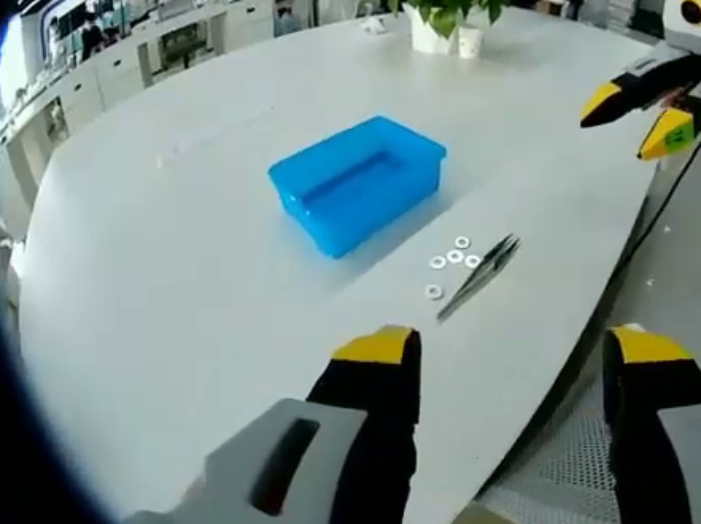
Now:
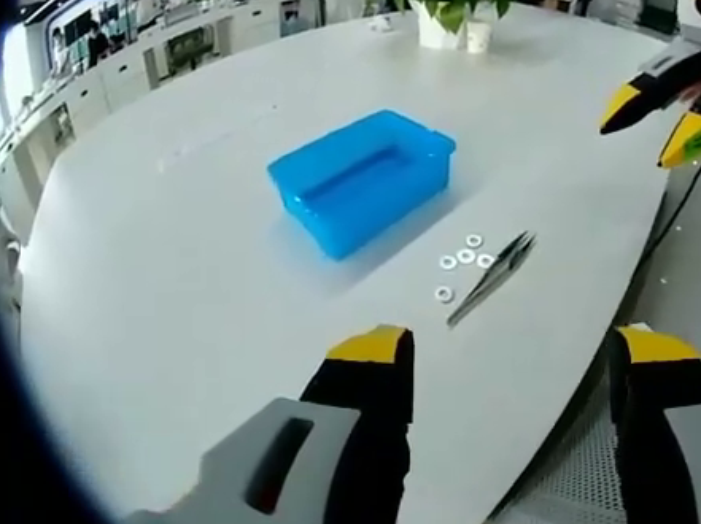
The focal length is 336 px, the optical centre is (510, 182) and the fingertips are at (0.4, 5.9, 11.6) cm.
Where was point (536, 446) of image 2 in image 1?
[517, 434]
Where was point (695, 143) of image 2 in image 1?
[675, 137]
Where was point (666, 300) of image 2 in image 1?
[644, 300]
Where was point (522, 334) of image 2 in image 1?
[506, 329]
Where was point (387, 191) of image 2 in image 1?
[380, 195]
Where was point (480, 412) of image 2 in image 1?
[468, 399]
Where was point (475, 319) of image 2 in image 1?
[463, 315]
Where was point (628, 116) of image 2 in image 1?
[609, 112]
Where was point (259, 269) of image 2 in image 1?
[261, 267]
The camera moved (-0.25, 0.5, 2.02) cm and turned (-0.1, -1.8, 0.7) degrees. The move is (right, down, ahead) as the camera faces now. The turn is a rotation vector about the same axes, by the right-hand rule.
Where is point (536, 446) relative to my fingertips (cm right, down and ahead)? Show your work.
In image 1: (517, 434)
Lens distortion: too large to triangulate
Depth ≈ 16.3 cm
Right of the camera ≈ 1.7 cm
Down from the camera ≈ 16.7 cm
From the fingertips = (right, down, depth) - fingertips = (1.7, 16.7, 16.3) - (0.4, 5.9, 11.6) = (1.3, 10.8, 4.7) cm
If I closed now, would that point be between the fingertips? no
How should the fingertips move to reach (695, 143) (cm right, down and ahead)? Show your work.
In image 1: (675, 137)
Lens distortion: too large to triangulate
Depth ≈ 21.5 cm
Right of the camera ≈ 13.4 cm
Down from the camera ≈ -2.8 cm
From the fingertips = (right, down, depth) - fingertips = (13.4, -2.8, 21.5) - (0.4, 5.9, 11.6) = (13.0, -8.7, 9.9) cm
If I closed now, would that point be between the fingertips? no
